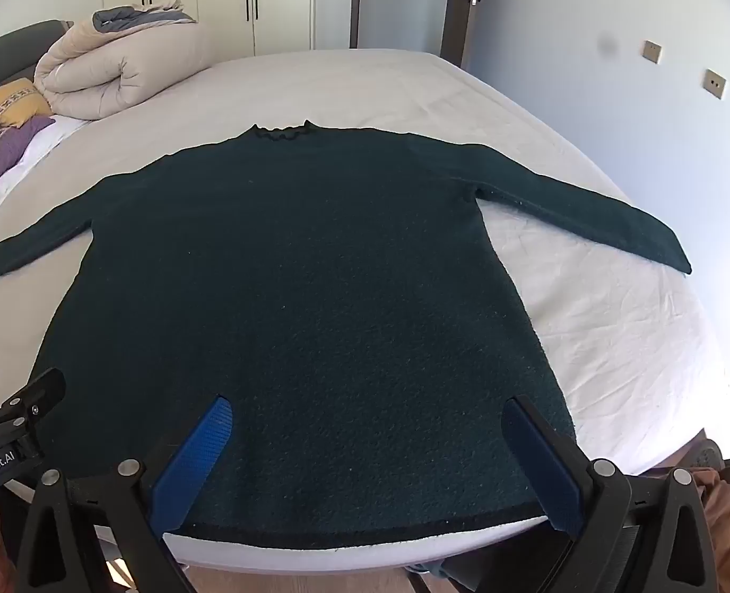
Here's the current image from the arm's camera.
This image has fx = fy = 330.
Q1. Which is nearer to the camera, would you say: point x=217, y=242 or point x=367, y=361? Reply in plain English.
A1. Weighing point x=217, y=242 against point x=367, y=361 for camera distance, the nearer is point x=367, y=361.

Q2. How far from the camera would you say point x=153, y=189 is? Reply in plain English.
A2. The estimated depth of point x=153, y=189 from the camera is 39.4 cm.

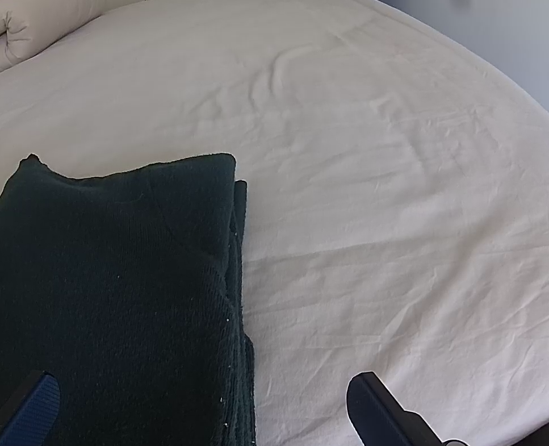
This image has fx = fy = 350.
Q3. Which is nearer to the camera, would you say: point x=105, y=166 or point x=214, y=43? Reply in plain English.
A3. Weighing point x=105, y=166 against point x=214, y=43 for camera distance, the nearer is point x=105, y=166.

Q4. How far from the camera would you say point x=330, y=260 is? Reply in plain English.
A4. The estimated depth of point x=330, y=260 from the camera is 22.0 cm.

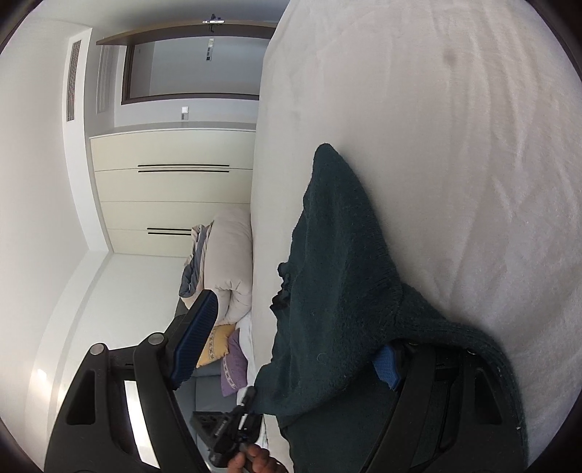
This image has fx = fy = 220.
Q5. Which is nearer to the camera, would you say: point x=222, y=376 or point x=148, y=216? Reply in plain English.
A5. Weighing point x=222, y=376 against point x=148, y=216 for camera distance, the nearer is point x=222, y=376.

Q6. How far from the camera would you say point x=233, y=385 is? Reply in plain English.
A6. The estimated depth of point x=233, y=385 from the camera is 121.4 cm.

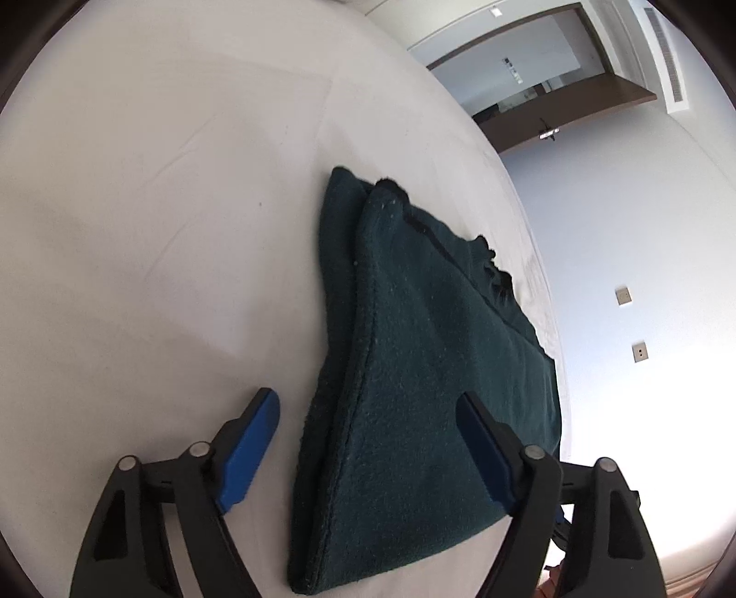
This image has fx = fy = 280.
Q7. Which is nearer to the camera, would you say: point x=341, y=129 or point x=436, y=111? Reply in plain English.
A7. Weighing point x=341, y=129 against point x=436, y=111 for camera distance, the nearer is point x=341, y=129.

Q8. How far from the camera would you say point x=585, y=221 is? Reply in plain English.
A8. The estimated depth of point x=585, y=221 from the camera is 122.3 cm.

